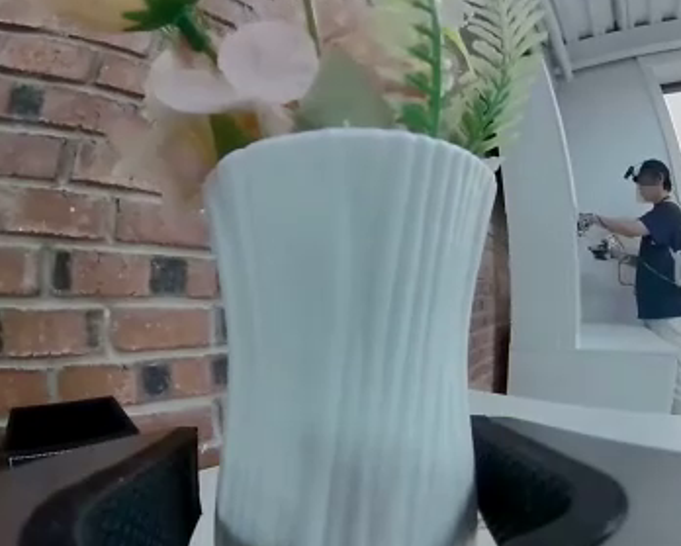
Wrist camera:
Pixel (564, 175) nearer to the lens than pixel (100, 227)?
No

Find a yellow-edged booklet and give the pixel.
Not in view

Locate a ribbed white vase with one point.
(349, 417)

